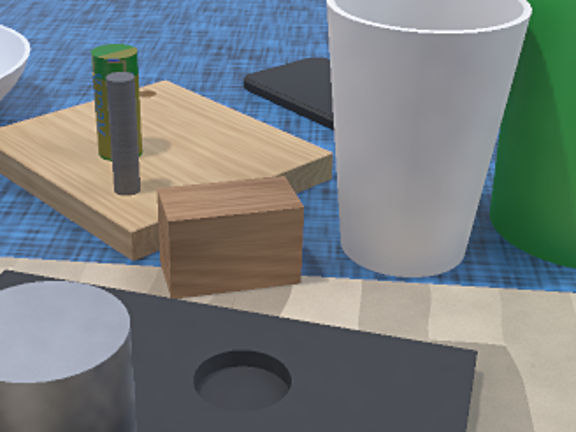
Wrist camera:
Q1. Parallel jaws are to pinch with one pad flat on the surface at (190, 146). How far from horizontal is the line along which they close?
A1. 90 deg

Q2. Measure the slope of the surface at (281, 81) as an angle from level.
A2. 0 deg

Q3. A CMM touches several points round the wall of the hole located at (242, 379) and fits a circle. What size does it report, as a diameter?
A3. 4 cm

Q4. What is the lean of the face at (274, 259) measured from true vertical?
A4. 0 deg

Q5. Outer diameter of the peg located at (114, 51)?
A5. 2 cm

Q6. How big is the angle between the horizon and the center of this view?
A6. 28 deg

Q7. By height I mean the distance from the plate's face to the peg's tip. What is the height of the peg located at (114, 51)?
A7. 5 cm

